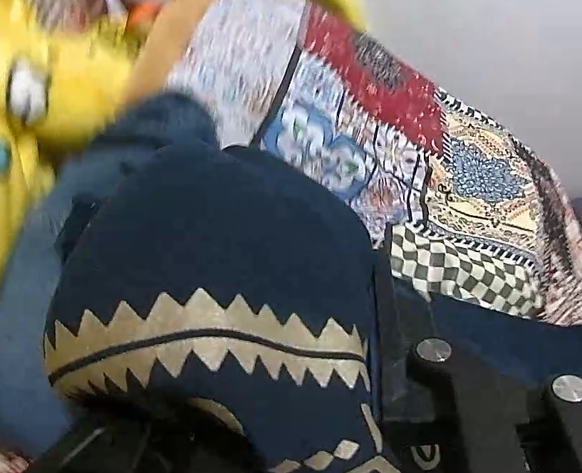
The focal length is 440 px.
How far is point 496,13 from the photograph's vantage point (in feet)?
3.50

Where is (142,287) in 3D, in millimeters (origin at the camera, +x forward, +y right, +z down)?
(71, -25, 9)

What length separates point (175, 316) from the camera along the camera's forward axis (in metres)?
0.07

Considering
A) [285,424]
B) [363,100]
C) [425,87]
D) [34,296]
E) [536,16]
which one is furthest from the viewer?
[536,16]

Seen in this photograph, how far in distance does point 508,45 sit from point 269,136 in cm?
110.4

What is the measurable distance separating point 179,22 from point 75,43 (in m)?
0.10

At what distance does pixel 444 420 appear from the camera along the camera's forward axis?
0.241ft

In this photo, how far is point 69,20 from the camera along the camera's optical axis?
60.2 centimetres

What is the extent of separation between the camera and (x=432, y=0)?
1081 mm

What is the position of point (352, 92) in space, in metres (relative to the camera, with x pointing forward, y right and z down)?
(0.496, 0.072, -0.170)

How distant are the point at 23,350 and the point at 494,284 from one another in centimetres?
39.8

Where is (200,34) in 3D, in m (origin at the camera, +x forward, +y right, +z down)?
(0.366, -0.088, -0.180)

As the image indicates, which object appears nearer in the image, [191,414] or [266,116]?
[191,414]

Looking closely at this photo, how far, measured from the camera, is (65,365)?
7.4 cm

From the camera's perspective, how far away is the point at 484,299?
402 mm

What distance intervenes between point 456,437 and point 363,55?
0.54 metres

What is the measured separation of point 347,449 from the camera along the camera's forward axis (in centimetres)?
7.0

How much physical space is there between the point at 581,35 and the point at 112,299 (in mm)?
1478

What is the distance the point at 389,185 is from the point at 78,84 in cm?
33.7

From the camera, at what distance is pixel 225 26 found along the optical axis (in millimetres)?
382

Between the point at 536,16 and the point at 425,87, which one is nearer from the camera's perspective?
the point at 425,87

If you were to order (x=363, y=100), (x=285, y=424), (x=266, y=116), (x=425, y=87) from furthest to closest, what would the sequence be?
(x=425, y=87), (x=363, y=100), (x=266, y=116), (x=285, y=424)

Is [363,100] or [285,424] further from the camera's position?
[363,100]
